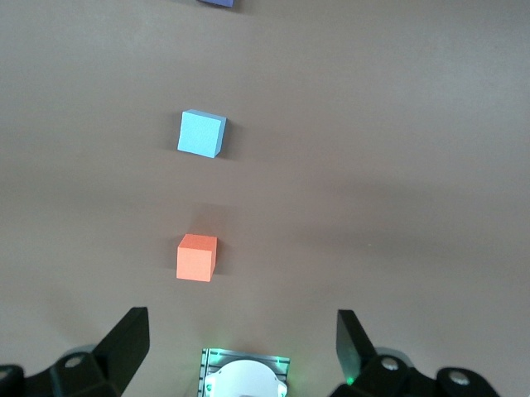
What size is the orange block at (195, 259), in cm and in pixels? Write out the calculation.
True size ≈ 8.2 cm
Edges: (194, 279), (198, 235)
Apparent size = √((198 - 194)² + (279 - 235)²) = 44 px
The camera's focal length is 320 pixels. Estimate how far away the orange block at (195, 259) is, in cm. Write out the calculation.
Depth = focal length · true size / apparent size = 320 · 8.2 / 44 = 59.6 cm
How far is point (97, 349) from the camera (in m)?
0.116
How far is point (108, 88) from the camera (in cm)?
52.5
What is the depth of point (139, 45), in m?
0.505
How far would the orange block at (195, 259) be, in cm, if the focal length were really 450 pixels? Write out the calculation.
Depth = focal length · true size / apparent size = 450 · 8.2 / 44 = 83.9 cm
